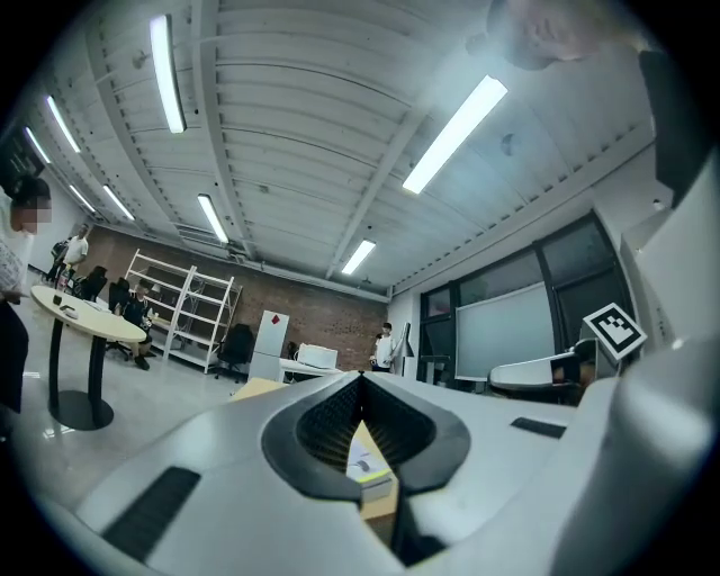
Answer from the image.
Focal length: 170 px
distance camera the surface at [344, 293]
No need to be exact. 15 feet
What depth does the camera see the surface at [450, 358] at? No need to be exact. 9 feet
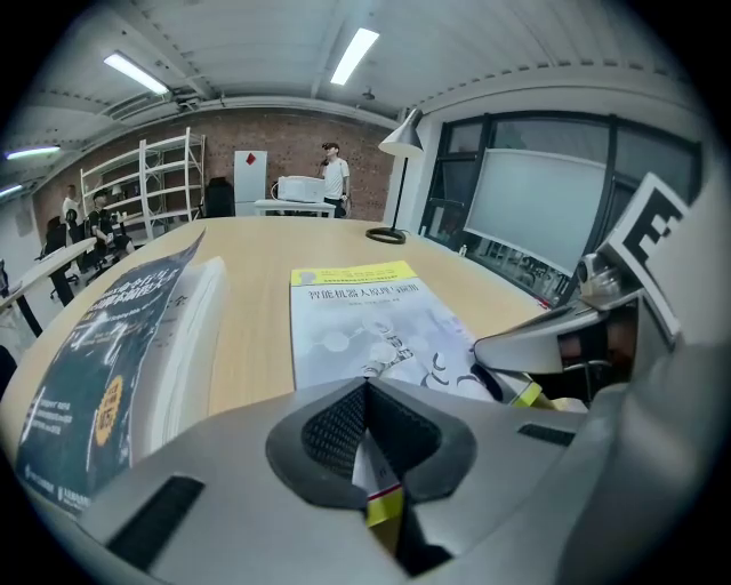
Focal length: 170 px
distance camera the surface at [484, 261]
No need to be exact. 7 feet
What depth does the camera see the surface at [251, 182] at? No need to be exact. 7 feet
